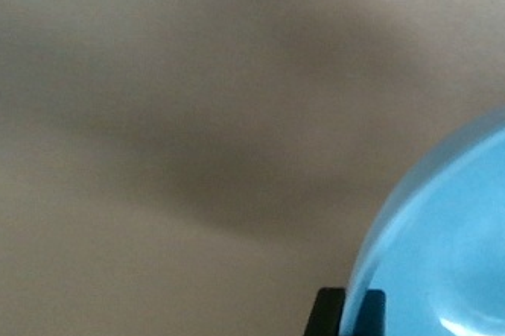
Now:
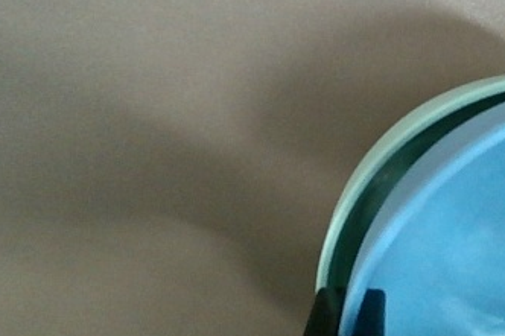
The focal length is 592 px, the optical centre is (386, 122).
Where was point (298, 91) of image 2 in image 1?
hidden
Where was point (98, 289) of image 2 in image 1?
hidden
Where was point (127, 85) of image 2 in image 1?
[342, 213]
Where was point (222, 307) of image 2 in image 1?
hidden
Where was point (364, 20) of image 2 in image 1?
hidden
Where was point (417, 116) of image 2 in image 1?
out of view
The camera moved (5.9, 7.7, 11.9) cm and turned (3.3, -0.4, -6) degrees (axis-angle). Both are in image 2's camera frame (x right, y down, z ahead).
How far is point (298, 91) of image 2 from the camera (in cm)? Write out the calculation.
Match in image 1: hidden, so can't triangulate
Depth ≈ 20.6 cm
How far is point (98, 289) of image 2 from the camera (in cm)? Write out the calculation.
Match in image 1: hidden, so can't triangulate
Depth ≈ 21.5 cm
